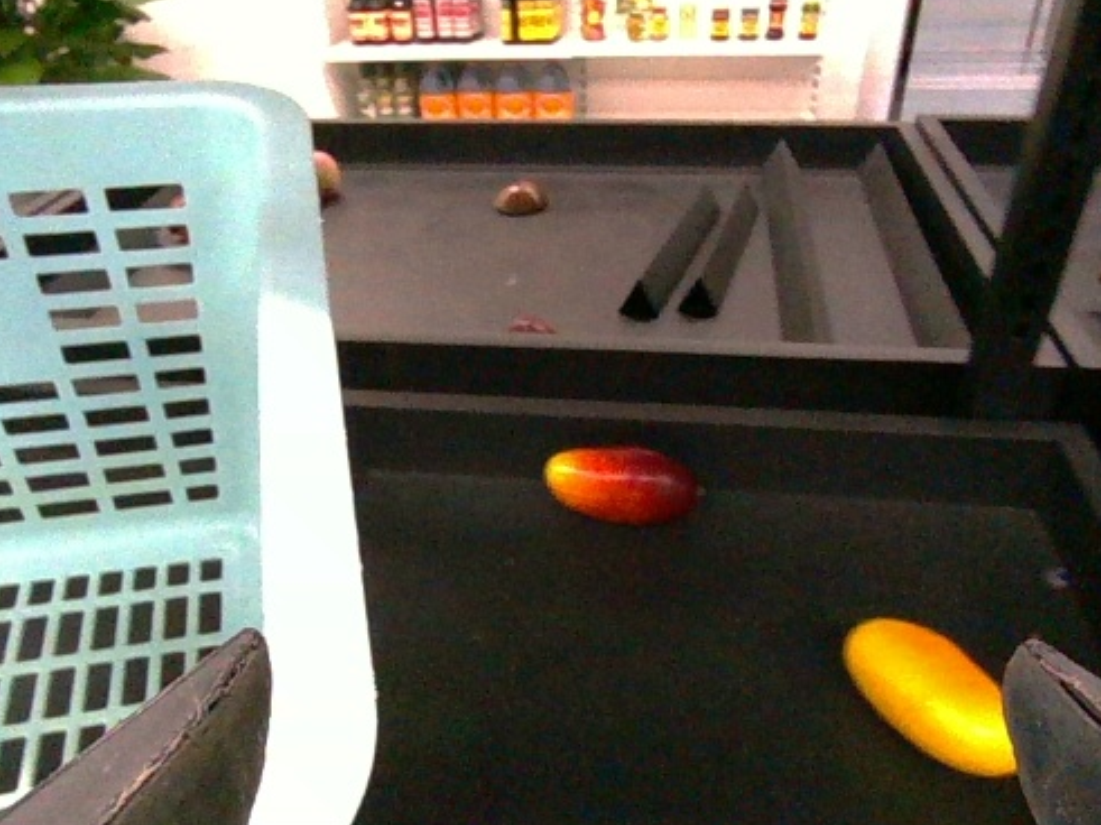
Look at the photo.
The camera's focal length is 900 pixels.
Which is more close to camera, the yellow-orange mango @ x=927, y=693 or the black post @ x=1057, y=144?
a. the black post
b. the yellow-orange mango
b

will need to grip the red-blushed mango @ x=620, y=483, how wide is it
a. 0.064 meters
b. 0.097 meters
a

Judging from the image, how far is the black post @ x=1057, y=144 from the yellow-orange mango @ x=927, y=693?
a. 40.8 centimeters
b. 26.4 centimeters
a

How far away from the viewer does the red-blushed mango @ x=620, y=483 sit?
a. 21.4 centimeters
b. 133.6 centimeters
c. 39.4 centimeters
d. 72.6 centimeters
d

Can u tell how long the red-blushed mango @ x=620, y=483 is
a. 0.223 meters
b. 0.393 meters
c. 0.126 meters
c

